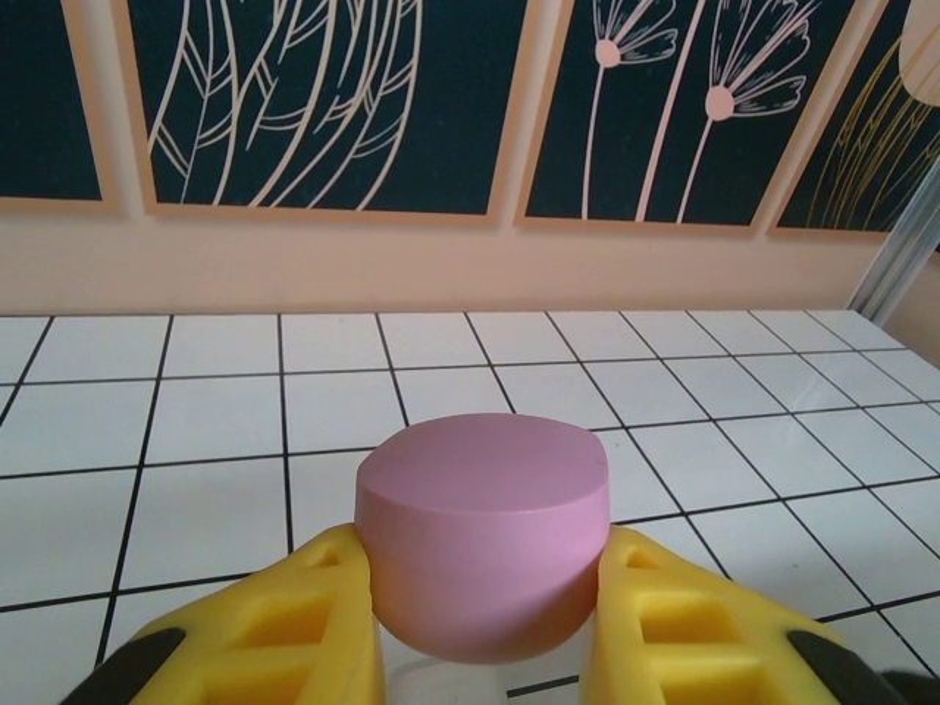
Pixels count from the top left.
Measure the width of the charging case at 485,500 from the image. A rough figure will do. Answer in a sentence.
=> The width of the charging case at 485,500 is 3 centimetres.
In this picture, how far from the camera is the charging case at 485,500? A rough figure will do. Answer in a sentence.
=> Looking through the camera, the charging case at 485,500 is about 8 centimetres away.
